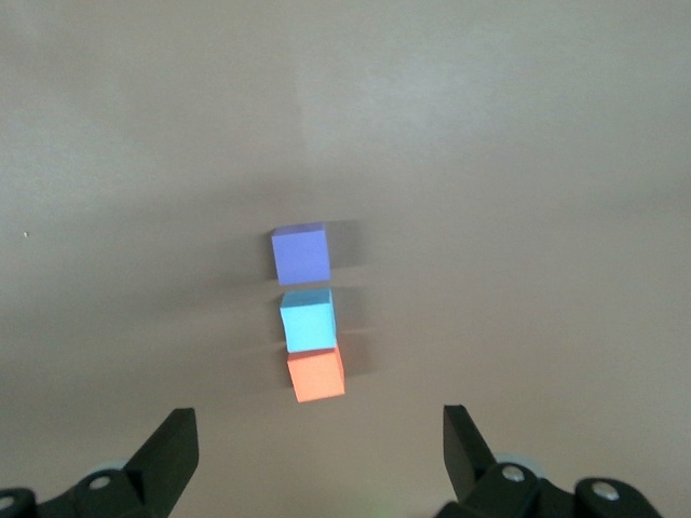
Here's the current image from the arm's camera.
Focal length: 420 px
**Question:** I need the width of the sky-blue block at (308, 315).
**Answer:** Around 62 mm, I'd say.

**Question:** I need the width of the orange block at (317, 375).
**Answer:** Around 66 mm, I'd say.

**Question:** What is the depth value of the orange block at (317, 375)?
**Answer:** Approximately 530 mm.

